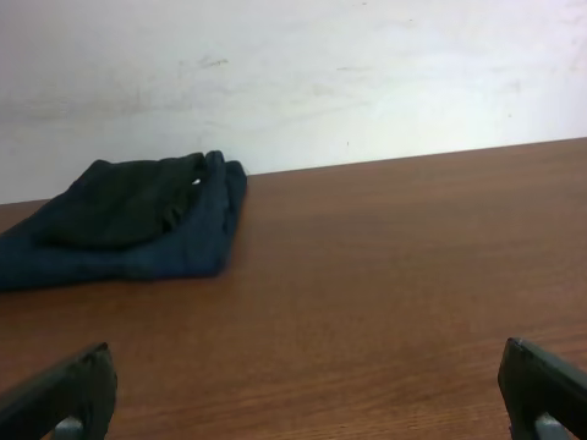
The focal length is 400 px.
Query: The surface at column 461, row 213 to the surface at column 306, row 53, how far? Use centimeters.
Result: 30.3
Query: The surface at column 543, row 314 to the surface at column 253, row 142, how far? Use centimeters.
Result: 44.0
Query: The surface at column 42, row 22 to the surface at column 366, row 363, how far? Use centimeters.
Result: 56.3
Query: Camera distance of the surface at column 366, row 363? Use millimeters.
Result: 300
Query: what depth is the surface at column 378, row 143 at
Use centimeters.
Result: 62.4
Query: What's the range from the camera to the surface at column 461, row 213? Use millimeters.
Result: 473
